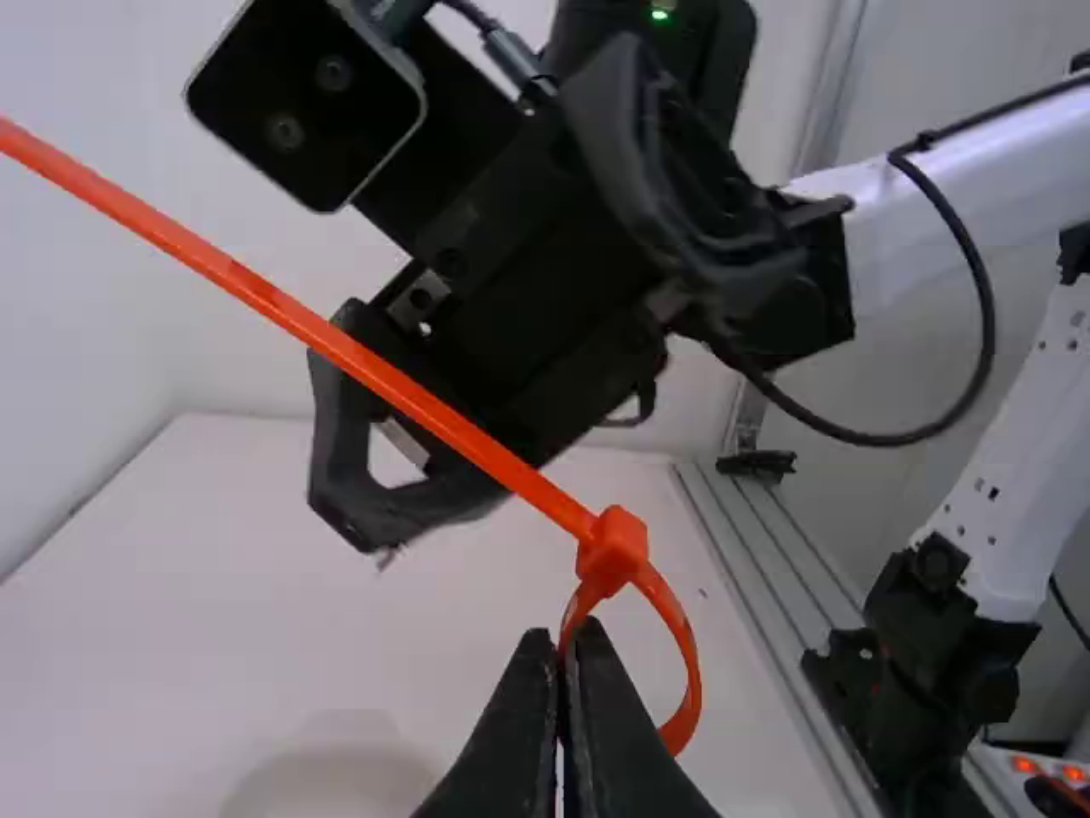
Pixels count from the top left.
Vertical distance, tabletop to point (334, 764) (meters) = 0.028
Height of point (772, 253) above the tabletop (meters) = 0.396
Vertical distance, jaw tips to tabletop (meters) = 0.346
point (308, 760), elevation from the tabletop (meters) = 0.033
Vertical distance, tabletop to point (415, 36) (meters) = 0.432
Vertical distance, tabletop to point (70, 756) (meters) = 0.000
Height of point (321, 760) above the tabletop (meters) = 0.032
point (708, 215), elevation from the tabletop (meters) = 0.403
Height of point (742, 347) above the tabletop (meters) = 0.349
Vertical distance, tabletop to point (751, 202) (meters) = 0.406
